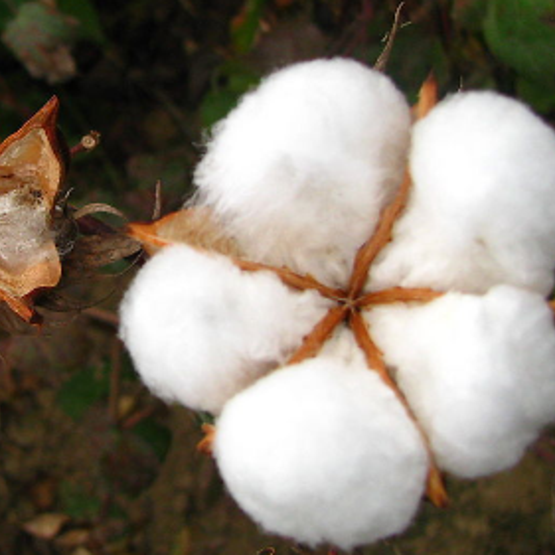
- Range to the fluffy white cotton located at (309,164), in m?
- Somewhere near 0.20 m.
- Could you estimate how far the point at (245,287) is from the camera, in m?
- It's about 0.21 m away.
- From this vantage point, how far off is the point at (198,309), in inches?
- Roughly 8 in from the viewpoint.
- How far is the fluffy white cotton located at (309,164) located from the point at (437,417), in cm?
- I'd say 5 cm.
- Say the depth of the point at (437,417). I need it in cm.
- Roughly 19 cm from the viewpoint.
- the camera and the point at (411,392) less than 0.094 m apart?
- no
